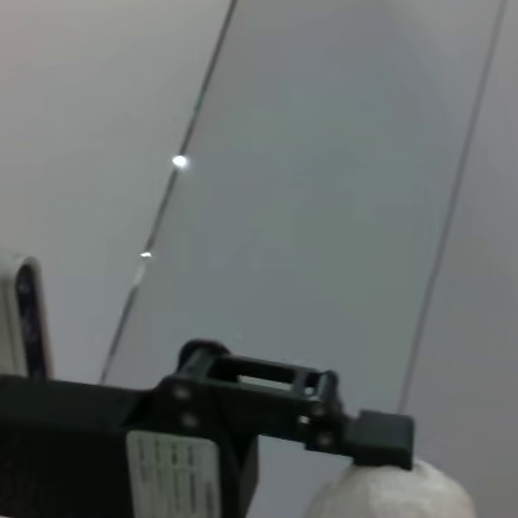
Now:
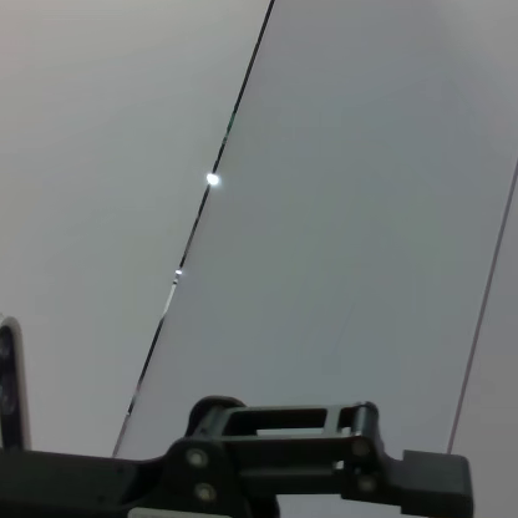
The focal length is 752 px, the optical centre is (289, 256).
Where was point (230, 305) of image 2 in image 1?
[196, 282]
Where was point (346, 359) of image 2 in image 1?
[304, 332]
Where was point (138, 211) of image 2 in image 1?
[108, 190]
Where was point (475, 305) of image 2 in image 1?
[422, 283]
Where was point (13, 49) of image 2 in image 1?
out of view
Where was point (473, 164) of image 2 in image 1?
[425, 154]
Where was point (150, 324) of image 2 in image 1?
[118, 299]
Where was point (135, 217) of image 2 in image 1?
[105, 196]
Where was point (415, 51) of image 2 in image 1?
[374, 46]
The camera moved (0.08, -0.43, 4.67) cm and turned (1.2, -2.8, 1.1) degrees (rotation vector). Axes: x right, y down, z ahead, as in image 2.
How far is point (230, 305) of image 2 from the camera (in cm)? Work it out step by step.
Same point in image 1: (196, 282)
Lens distortion: small
Corrected for the turn = (196, 282) rotated by (-1.2, 2.8, -1.1) degrees = (234, 299)
Parallax in y = 299 − 305 = -6 px, too small to triangulate
Depth by eye ≈ 79.2 cm
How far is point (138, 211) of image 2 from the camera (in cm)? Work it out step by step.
Same point in image 1: (108, 190)
Lens distortion: small
Corrected for the turn = (108, 190) rotated by (-1.2, 2.8, -1.1) degrees = (146, 210)
Parallax in x = 146 − 138 = 8 px, too small to triangulate
Depth by eye ≈ 83.8 cm
